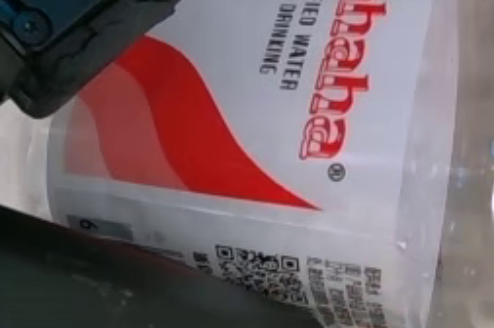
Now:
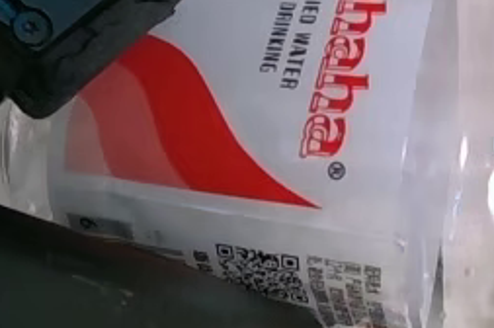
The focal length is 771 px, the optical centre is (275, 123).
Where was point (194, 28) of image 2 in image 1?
moved
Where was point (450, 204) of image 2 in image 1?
moved
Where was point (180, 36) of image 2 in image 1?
moved
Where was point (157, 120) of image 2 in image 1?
moved
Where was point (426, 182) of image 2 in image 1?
moved
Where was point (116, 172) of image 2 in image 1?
moved
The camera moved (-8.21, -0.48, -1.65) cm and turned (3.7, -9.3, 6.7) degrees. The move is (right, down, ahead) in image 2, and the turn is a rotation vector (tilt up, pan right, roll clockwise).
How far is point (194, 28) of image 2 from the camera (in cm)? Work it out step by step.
Match in image 1: it moved, so can't triangulate
Depth by eye ≈ 10.1 cm
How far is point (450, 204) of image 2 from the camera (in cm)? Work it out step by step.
Match in image 1: it moved, so can't triangulate
Depth by eye ≈ 8.8 cm
